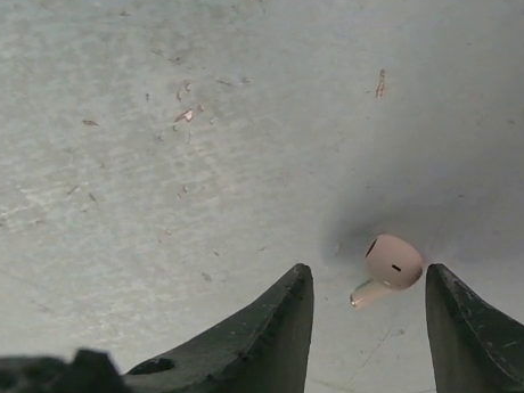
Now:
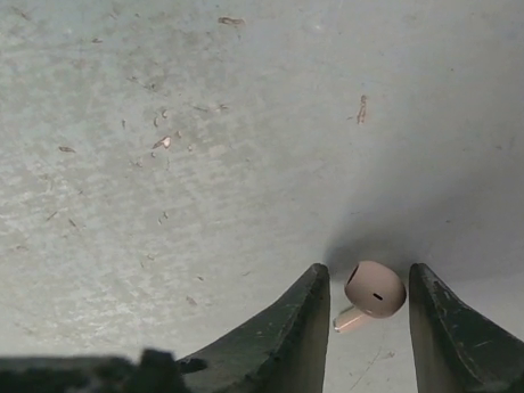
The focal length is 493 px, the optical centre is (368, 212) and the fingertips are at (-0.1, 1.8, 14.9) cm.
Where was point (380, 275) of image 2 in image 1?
[398, 247]
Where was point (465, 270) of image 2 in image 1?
[478, 246]
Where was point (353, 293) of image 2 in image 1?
[372, 264]
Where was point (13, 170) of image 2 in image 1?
[36, 143]
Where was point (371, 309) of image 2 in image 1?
[390, 280]
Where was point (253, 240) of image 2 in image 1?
[270, 215]
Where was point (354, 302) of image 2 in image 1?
[373, 274]
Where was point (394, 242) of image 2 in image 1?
[409, 216]
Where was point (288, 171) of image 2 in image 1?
[307, 145]
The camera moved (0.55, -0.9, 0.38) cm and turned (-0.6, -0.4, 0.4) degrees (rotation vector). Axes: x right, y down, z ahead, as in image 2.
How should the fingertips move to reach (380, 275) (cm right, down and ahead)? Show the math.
In image 1: (398, 247)
Lens distortion: small
Corrected for the turn = (398, 247) rotated by (0.6, 0.4, -0.4) degrees = (402, 242)
Disparity in y = 242 - 275 = -33 px
Pixels from centre = 242 - 212 = 30 px
Depth = (focal length * move down - pixels from centre * move ahead) / disparity = (493 * (-0.9) - 30 * 0.38) / (-33) = (-443.7 - 11.4) / (-33) = -455.1 / (-33) = 13.8 cm
Right of the camera = (x - centre x) * depth / focal length = (380 - 368) * 13.8 / 493 = 0.3 cm
Down from the camera = (y - centre y) * depth / focal length = (275 - 212) * 13.8 / 493 = 1.8 cm
Offset = (right, down, depth) - fingertips = (0.3, 1.8, 13.8) - (-0.1, 1.8, 14.9) = (0.4, 0.0, -1.1) cm
Would the fingertips close on that exact spot? yes
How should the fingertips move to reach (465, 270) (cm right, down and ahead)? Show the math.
In image 1: (478, 246)
Lens distortion: small
Corrected for the turn = (478, 246) rotated by (0.6, 0.4, -0.4) degrees = (482, 240)
Disparity in y = 240 - 270 = -30 px
Pixels from centre = 240 - 212 = 28 px
Depth = (focal length * move down - pixels from centre * move ahead) / disparity = (493 * (-0.9) - 28 * 0.38) / (-30) = (-443.7 - 10.64) / (-30) = -454.34 / (-30) = 15.1 cm
Right of the camera = (x - centre x) * depth / focal length = (465 - 368) * 15.1 / 493 = 3.0 cm
Down from the camera = (y - centre y) * depth / focal length = (270 - 212) * 15.1 / 493 = 1.8 cm
Offset = (right, down, depth) - fingertips = (3.0, 1.8, 15.1) - (-0.1, 1.8, 14.9) = (3.1, 0.0, 0.2) cm
Would the fingertips close on that exact spot? maybe
